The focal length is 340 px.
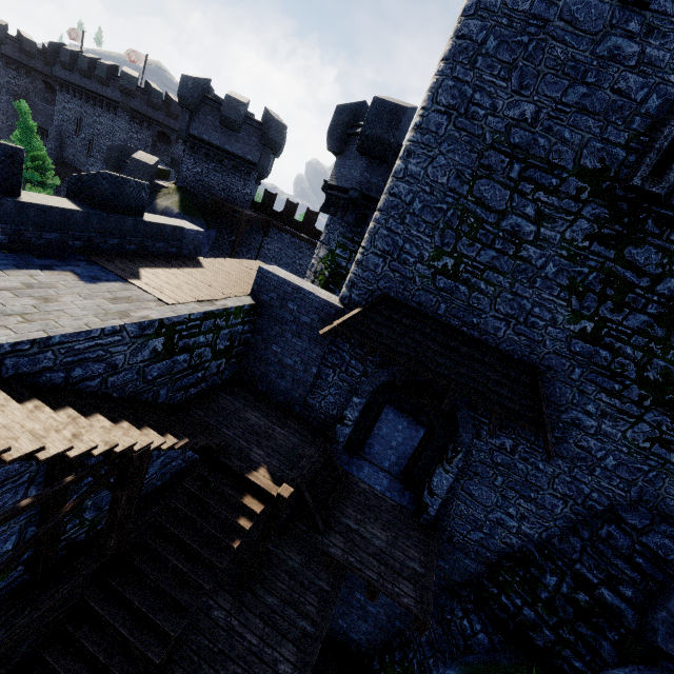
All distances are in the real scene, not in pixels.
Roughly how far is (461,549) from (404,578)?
287 centimetres

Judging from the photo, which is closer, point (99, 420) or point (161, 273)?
point (99, 420)

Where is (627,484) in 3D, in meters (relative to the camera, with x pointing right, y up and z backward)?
(7.10, -3.62, -8.25)

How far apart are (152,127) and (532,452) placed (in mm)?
45976

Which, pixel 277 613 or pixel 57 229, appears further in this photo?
pixel 277 613

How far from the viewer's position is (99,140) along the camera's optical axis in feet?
116

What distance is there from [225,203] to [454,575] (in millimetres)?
23602

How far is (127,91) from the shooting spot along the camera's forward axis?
32.7 m

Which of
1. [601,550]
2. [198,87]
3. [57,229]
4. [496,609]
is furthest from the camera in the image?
[198,87]

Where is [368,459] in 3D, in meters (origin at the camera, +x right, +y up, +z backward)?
(1.07, -4.23, -11.62)

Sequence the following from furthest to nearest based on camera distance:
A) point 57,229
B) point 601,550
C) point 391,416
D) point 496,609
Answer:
point 391,416 > point 496,609 > point 601,550 > point 57,229

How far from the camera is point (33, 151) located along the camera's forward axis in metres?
22.2

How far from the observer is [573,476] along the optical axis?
8617mm

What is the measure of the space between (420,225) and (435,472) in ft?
23.2

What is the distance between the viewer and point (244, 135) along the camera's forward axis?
23.1m

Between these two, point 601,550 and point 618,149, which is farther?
point 601,550

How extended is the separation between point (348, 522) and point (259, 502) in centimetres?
269

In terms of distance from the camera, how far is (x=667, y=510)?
8.06 m

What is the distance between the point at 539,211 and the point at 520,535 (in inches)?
337

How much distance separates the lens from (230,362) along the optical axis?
1060 cm

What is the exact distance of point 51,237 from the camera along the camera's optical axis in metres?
7.70

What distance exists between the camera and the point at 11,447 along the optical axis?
3.36 meters

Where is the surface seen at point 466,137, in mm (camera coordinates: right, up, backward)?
(3074, 4756, -8031)
